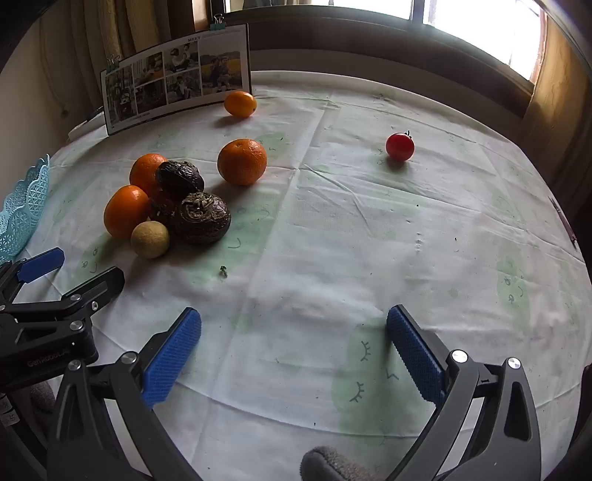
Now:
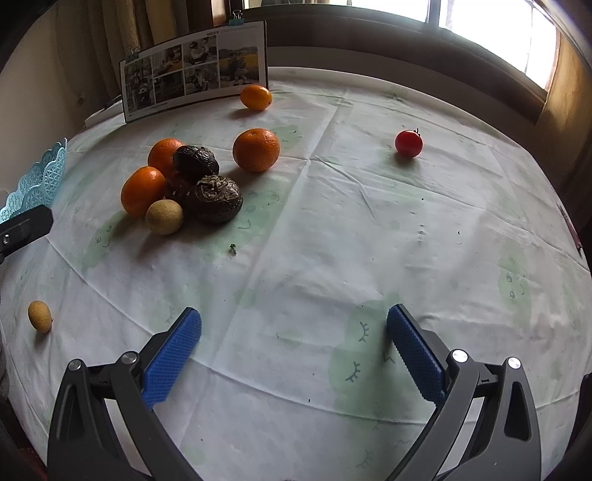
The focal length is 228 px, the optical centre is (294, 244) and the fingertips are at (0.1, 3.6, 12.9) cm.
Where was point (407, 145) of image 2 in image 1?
[399, 149]
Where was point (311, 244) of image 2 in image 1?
[306, 261]
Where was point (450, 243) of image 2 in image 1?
[448, 250]
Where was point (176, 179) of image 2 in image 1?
[160, 198]
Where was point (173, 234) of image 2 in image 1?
[160, 257]
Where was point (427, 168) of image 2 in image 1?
[420, 172]
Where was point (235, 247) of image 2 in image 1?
[225, 269]
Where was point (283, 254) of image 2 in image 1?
[278, 273]
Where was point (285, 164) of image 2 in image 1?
[273, 175]
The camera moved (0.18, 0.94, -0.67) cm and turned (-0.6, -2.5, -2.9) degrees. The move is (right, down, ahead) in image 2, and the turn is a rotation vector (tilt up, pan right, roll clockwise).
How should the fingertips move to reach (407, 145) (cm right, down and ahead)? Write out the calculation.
In image 1: (399, 149)
Lens distortion: too large to triangulate
Estimated depth ≈ 19.1 cm
Right of the camera ≈ 11.3 cm
Down from the camera ≈ -9.8 cm
Offset = (right, down, depth) − fingertips = (11.3, -9.8, 19.1) − (0.1, 3.6, 12.9) = (11.2, -13.4, 6.2) cm
Would closing now pinch that exact spot? no
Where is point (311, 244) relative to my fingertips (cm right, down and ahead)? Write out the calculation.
In image 1: (306, 261)
Lens distortion: small
With the camera's turn undone = (306, 261) rotated by (0.6, 2.5, 2.9) degrees = (315, 259)
Parallax in y = 259 − 244 = 15 px
Pixels from centre = 259 − 244 = 15 px
Depth = (focal length × move down − pixels from centre × move ahead) ÷ parallax = (228 × 0.94 − 15 × (-0.67)) ÷ 15 = (214.32 − (-10.05)) ÷ 15 = 224.37 ÷ 15 = 15.0 cm
Right of the camera = (x − centre x) × depth ÷ focal length = (311 − 294) × 15.0 ÷ 228 = 1.1 cm
Down from the camera = (y − centre y) × depth ÷ focal length = (244 − 244) × 15.0 ÷ 228 = 0.0 cm
Offset = (right, down, depth) − fingertips = (1.1, 0.0, 15.0) − (0.1, 3.6, 12.9) = (1.0, -3.6, 2.1) cm
Would closing now pinch that exact spot? no
